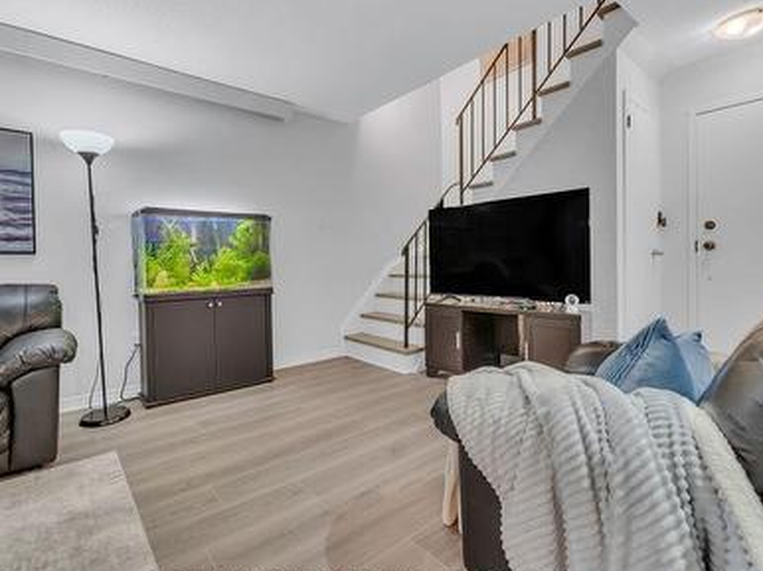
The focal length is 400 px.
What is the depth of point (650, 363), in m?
1.054
